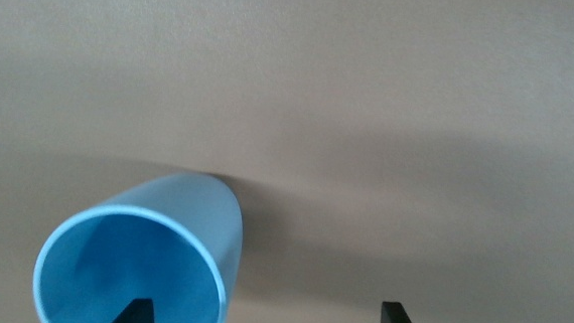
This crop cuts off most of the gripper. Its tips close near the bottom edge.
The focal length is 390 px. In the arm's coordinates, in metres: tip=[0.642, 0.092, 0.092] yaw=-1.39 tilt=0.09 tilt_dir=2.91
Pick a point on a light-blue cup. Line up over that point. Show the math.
Light-blue cup: pixel (163, 241)
Going straight down, the gripper lands at: (283, 231)
Offset right in the image ≈ -0.075 m
Offset up in the image ≈ -0.002 m
Image right, in the arm's axes = (cos(yaw), sin(yaw)) = (cos(-1.39), sin(-1.39)) = (0.180, -0.984)
Image up, in the arm's axes = (-sin(yaw), cos(yaw)) = (0.984, 0.180)
Move = offset right × image right + offset up × image up = -0.075 × (0.180, -0.984) + (-0.002) × (0.984, 0.180) = (-0.015, 0.073) m
Goal = tip + move = (0.642, 0.092) + (-0.015, 0.073) = (0.627, 0.165) m
Distance to move = √((-0.015)² + 0.073²) = 0.075 m
Lined up to begin with (within 0.02 m)? 0.075 ≥ 0.02, so no
